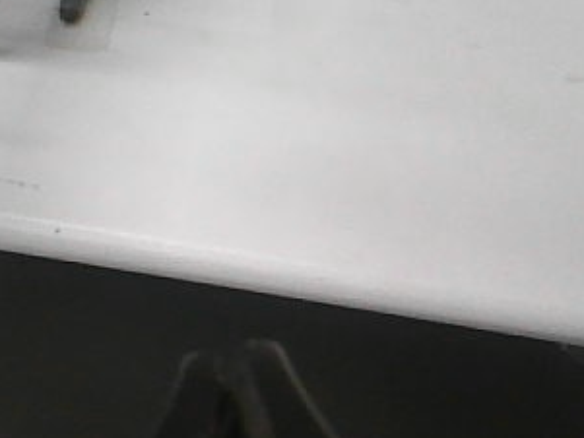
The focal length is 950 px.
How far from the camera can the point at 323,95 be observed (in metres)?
0.441

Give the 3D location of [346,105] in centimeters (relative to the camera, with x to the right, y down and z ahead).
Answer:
(2.5, -5.2, 44.0)

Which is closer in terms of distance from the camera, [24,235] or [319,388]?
[24,235]

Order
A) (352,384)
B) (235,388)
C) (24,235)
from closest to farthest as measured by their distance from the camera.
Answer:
1. (235,388)
2. (24,235)
3. (352,384)

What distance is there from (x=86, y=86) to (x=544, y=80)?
214 mm

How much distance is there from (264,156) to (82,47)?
103mm

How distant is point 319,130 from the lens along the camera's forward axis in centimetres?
43.2

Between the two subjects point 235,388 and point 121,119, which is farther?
point 121,119

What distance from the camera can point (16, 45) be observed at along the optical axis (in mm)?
439

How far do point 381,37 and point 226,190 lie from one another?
11.4cm

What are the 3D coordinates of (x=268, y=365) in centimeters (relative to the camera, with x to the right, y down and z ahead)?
(-0.3, 1.6, 10.8)

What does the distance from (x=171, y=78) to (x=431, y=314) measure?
158 millimetres

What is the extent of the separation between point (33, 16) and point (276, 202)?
15.2cm

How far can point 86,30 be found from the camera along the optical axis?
0.447 metres

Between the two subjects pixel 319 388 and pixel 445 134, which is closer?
pixel 445 134

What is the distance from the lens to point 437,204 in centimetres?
42.0

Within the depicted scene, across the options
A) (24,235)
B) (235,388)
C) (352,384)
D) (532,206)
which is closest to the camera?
(235,388)

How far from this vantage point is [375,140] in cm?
43.2

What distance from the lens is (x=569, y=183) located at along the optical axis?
43.2cm

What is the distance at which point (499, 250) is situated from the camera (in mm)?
412

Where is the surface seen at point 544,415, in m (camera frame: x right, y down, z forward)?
(0.303, 0.236, 1.203)

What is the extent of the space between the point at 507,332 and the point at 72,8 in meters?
0.245

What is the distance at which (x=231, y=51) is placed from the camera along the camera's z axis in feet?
1.472
